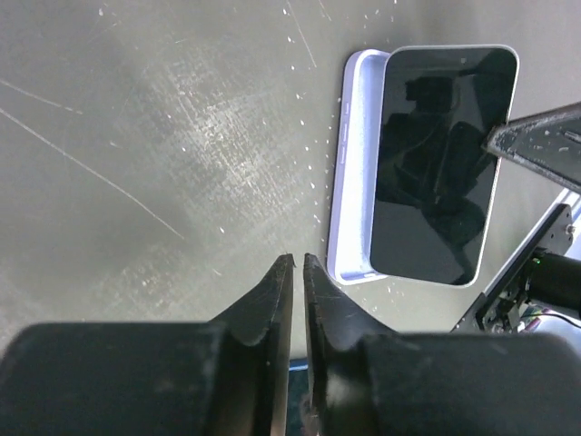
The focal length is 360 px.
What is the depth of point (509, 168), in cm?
35.5
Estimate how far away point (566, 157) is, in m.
0.187
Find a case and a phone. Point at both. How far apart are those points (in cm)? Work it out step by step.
Case: at (352, 172), depth: about 23.2 cm
Phone: at (439, 163), depth: about 21.5 cm
Gap across the image: about 5.0 cm
Depth gap = 23.2 - 21.5 = 1.7 cm
Total distance = sqrt(gap across the image^2 + depth gap^2) = sqrt(5.0^2 + 1.7^2) = 5.3 cm
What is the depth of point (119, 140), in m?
0.158
